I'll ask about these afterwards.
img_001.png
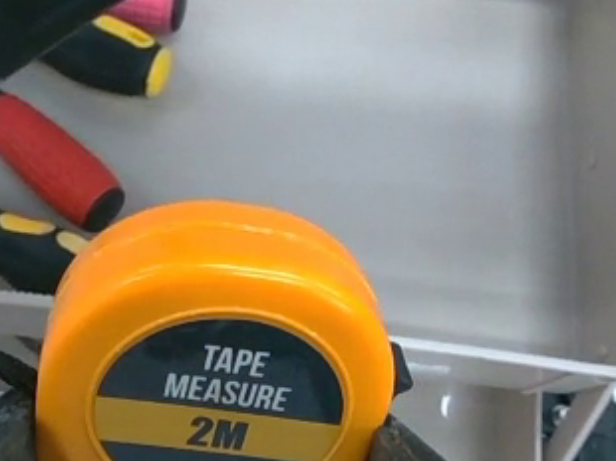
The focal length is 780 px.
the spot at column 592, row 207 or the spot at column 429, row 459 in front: the spot at column 429, row 459
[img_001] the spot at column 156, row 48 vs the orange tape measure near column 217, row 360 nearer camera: the orange tape measure near column 217, row 360
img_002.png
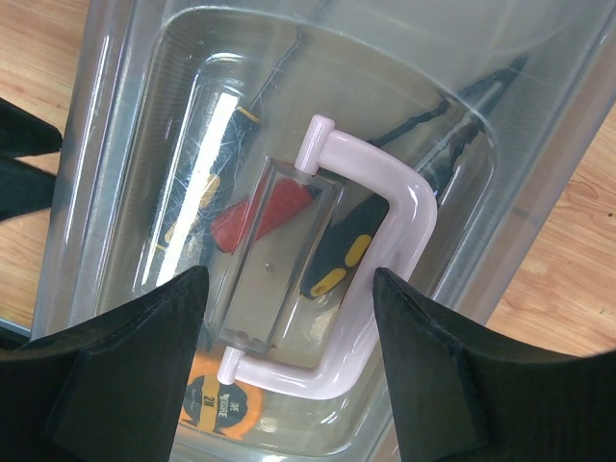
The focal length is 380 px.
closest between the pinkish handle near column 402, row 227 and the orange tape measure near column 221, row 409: the pinkish handle
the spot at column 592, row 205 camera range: 347 mm
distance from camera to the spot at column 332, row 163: 140 mm
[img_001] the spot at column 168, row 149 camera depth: 283 mm
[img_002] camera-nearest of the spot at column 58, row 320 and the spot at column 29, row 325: the spot at column 58, row 320
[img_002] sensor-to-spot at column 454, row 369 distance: 69 mm
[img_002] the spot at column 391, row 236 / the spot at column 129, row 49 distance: 124 mm
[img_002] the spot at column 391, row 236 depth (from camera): 147 mm
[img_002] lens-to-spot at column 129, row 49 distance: 142 mm
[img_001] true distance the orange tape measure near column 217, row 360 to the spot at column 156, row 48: 183 mm
